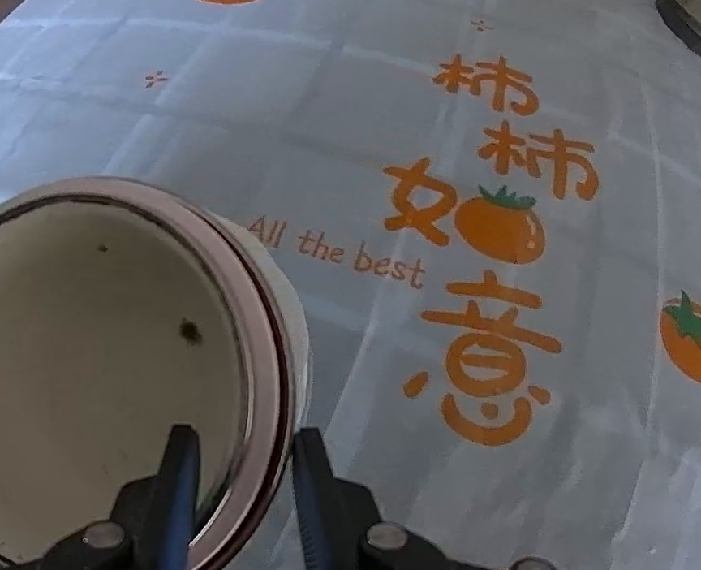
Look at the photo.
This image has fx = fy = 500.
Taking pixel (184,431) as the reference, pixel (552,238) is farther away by 17.6 cm.
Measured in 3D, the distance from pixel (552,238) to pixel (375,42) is 20.6 cm.
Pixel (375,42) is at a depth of 36.6 cm.
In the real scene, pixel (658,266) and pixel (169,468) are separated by 31.2 cm, point to point.
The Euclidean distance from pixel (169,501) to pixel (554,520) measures 20.5 cm.
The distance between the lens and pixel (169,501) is 8.4 cm.
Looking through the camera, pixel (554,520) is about 21.4 cm away.
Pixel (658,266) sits 28.2 cm from the camera.
